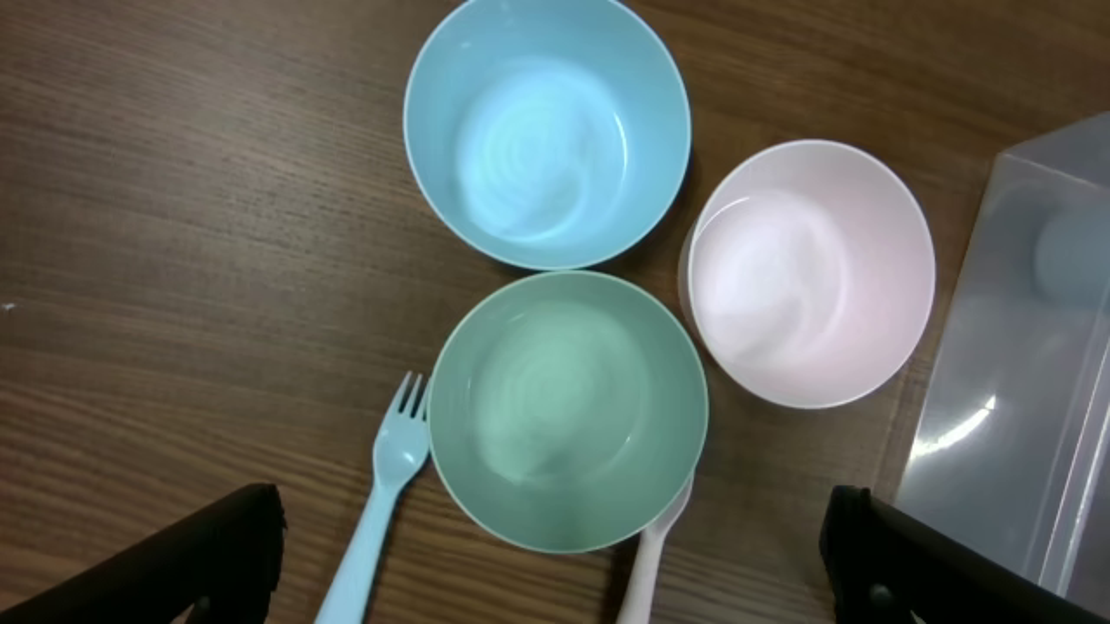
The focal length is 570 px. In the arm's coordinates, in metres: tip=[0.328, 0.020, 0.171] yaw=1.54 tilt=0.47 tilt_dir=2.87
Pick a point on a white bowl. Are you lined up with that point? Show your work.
White bowl: at (807, 271)
Going straight down, the gripper lands at: (508, 380)
Gap right in the image ≈ 0.156 m
Gap up in the image ≈ 0.058 m
Image right, in the arm's axes = (cos(yaw), sin(yaw)) = (cos(1.54), sin(1.54)) = (0.031, 1.000)
Image up, in the arm's axes = (-sin(yaw), cos(yaw)) = (-1.000, 0.031)
Move = gap right · image right + gap up · image up = 0.156 · (0.031, 1.000) + 0.058 · (-1.000, 0.031) = (-0.053, 0.158) m
New position = tip + move = (0.328, 0.020) + (-0.053, 0.158) = (0.275, 0.178) m
Distance to move = √((-0.053)² + 0.158²) = 0.167 m
Lined up (within 0.02 m)? 0.167 ≥ 0.02, so no
